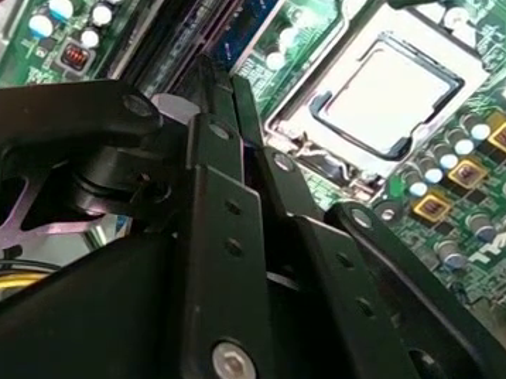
Determine the physical width of the processor socket seen at 395,72. Reply in plain English. -> 2.4 in wide.
Give me the range from the camera to the processor socket seen at 395,72. Reply in plain English. -> Its depth is about 7.2 in.
